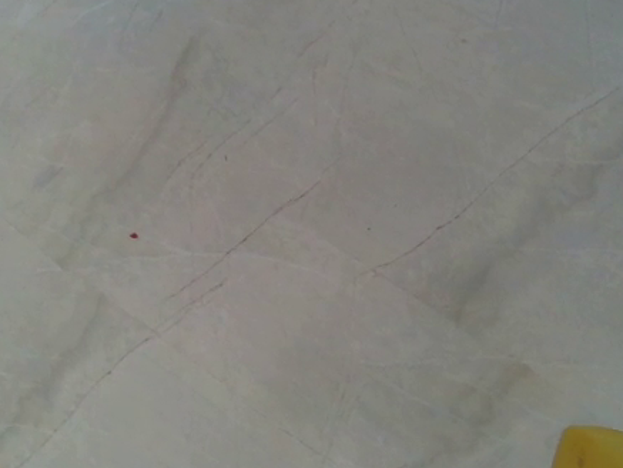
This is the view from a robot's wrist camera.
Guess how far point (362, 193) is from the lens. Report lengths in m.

0.176 meters

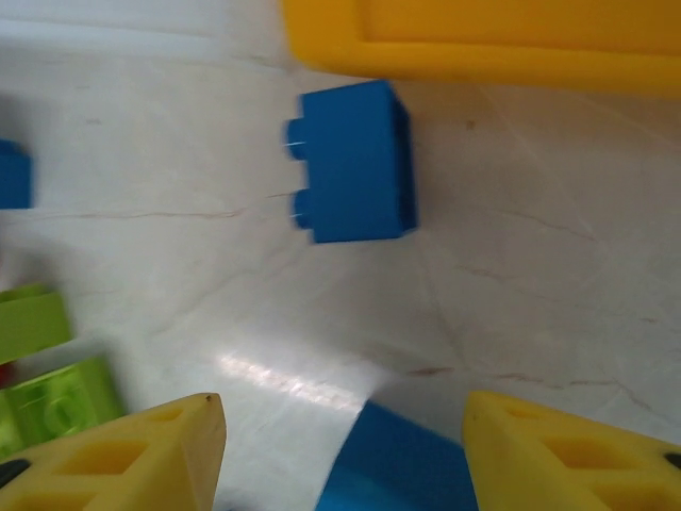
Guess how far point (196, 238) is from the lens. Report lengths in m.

0.134 meters

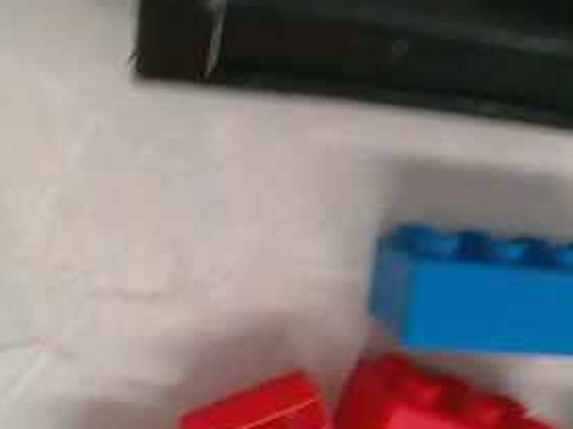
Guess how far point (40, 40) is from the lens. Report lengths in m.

0.186 meters

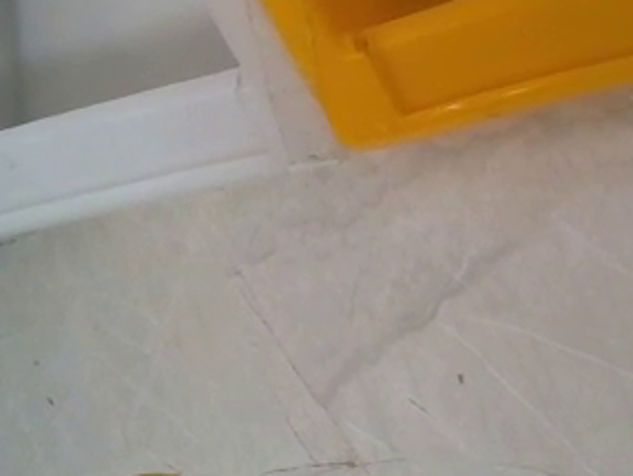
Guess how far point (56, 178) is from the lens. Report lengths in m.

0.215 meters

